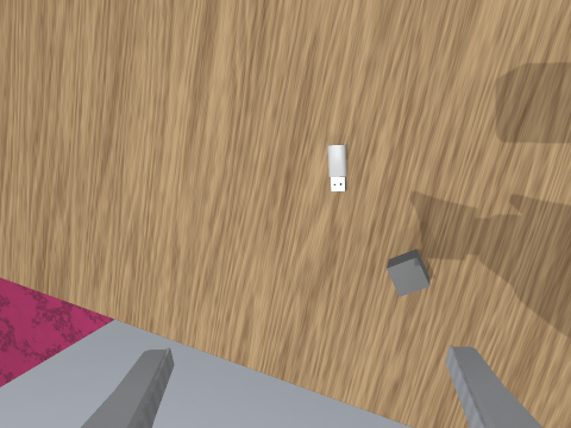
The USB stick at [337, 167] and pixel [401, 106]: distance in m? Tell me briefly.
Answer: Close to 0.068 meters.
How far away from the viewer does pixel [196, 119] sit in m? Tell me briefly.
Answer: Roughly 0.357 meters from the viewpoint.
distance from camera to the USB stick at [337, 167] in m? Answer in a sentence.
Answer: That's 0.316 meters.
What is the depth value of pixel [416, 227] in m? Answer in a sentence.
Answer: It's 0.312 meters away.
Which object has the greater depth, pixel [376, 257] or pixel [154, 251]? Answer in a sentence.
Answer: Pixel [154, 251] lies farther out.
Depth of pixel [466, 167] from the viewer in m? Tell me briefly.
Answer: Roughly 0.292 meters from the viewpoint.
